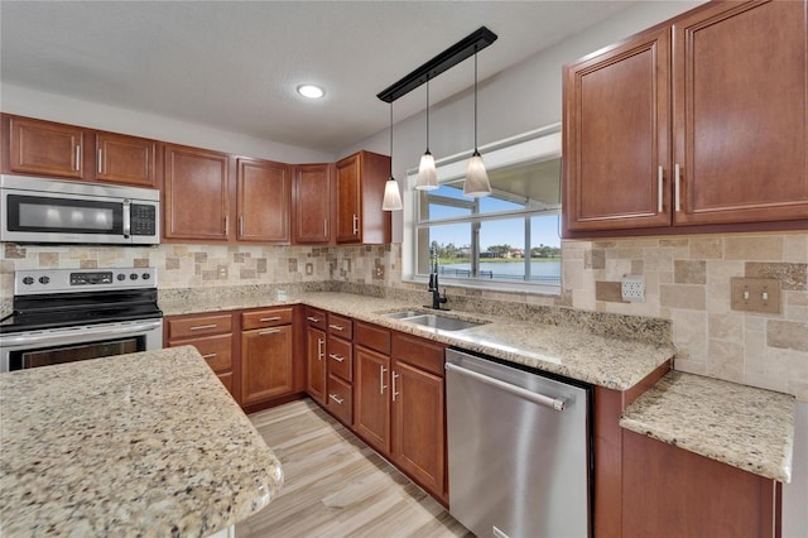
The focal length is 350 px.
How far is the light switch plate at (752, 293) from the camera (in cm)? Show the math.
Endpoints: (730, 295), (781, 295)
True size: about 19.4 cm
Size in the image = 781 - 730 = 51 px
Depth = focal length * true size / size in the image = 350 * 19.4 / 51 = 133.1 cm
